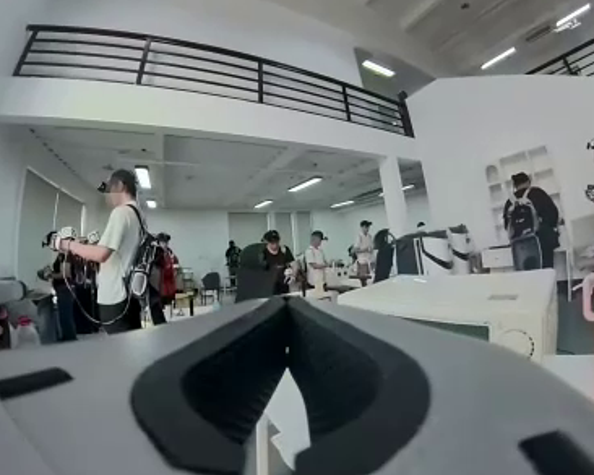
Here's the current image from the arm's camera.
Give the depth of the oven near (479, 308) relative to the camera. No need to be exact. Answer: 14in
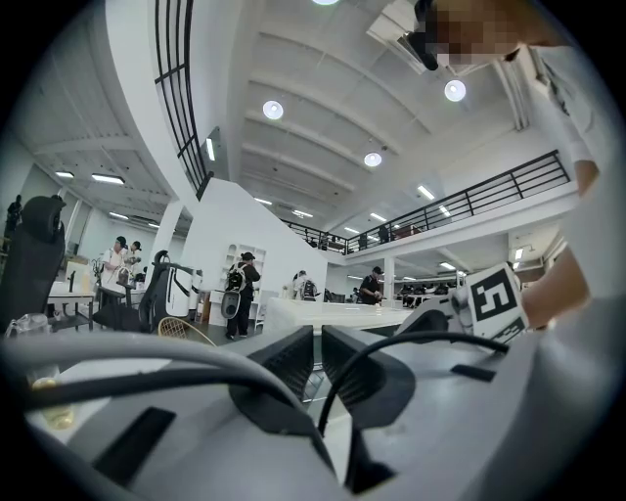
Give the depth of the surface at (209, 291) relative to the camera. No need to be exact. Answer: 112in
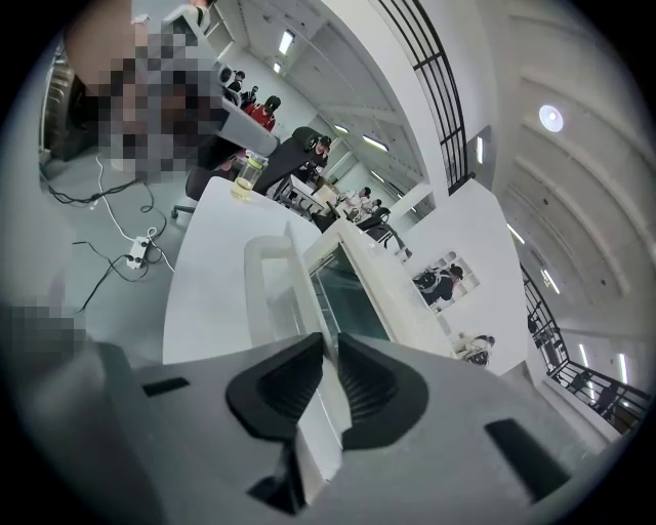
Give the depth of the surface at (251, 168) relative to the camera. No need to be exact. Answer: 17in
